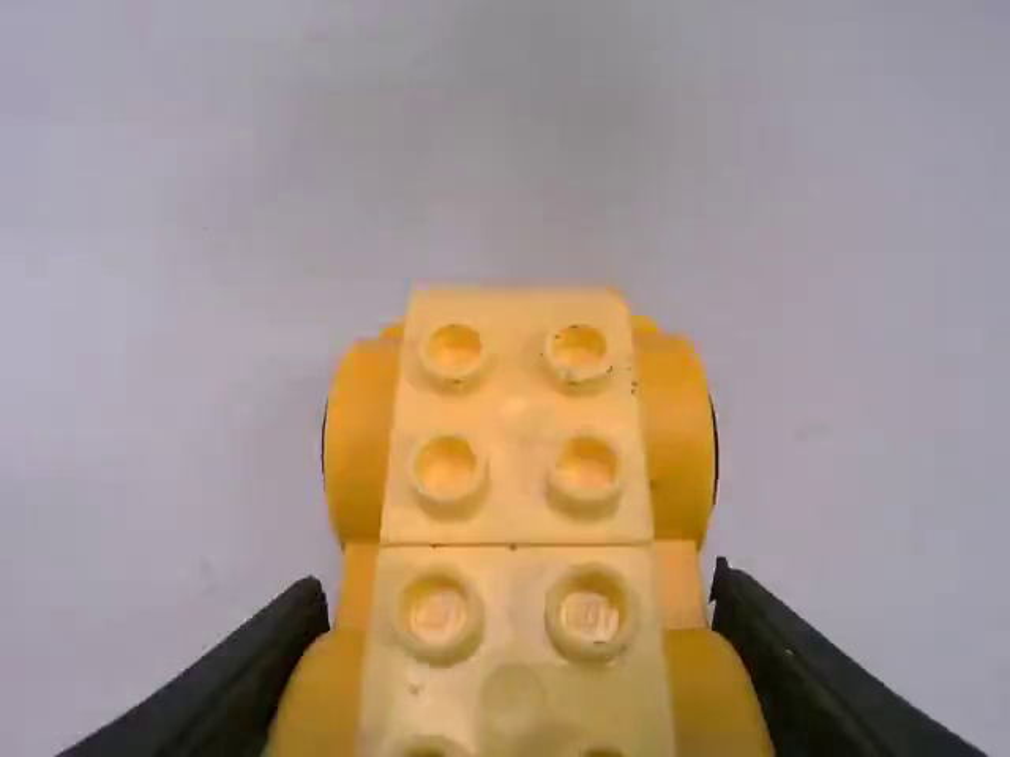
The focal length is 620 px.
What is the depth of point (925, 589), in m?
0.107
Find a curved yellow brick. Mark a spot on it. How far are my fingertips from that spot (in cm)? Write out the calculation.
Where the fingertips would meet: at (521, 608), depth ~ 9.5 cm
Curved yellow brick: at (359, 410), depth ~ 9.0 cm
Ahead = object depth - fingertip depth = 9.0 - 9.5 = -0.5 cm
Right of the fingertips ~ -2.4 cm
Down from the fingertips ~ -3.1 cm
Total distance = sqrt(ahead**2 + right**2 + down**2) = sqrt((-0.5)**2 + (-2.4)**2 + (-3.1)**2) = 4.0 cm
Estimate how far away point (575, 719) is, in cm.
6.3
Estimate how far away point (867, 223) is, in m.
0.154
